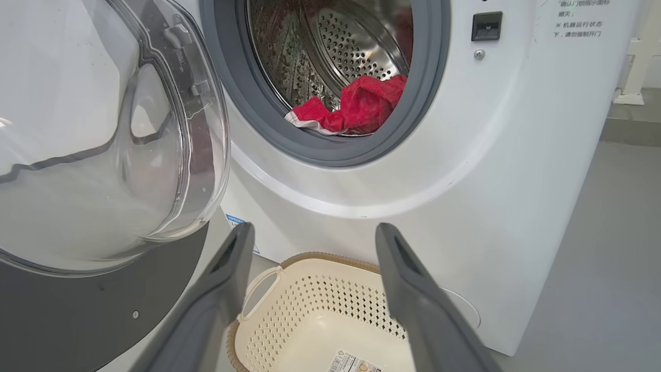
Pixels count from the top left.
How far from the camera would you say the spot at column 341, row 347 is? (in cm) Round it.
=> 51 cm.
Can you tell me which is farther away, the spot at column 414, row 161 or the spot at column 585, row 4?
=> The spot at column 414, row 161.
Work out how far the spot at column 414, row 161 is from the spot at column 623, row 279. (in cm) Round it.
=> 48 cm.
